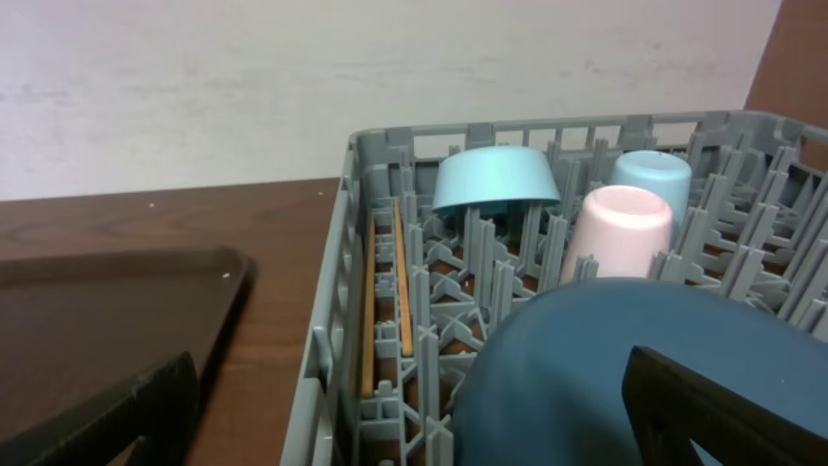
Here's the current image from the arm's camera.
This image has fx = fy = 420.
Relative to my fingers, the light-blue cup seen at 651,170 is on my right.
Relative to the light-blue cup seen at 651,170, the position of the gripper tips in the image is lower.
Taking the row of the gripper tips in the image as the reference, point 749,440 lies below it.
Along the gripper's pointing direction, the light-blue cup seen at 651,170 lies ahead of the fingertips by 0.249 m.
